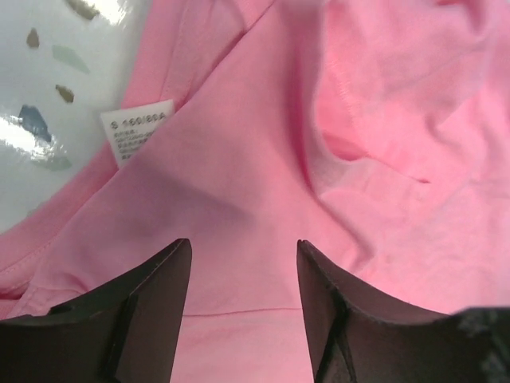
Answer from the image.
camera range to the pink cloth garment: 20 centimetres
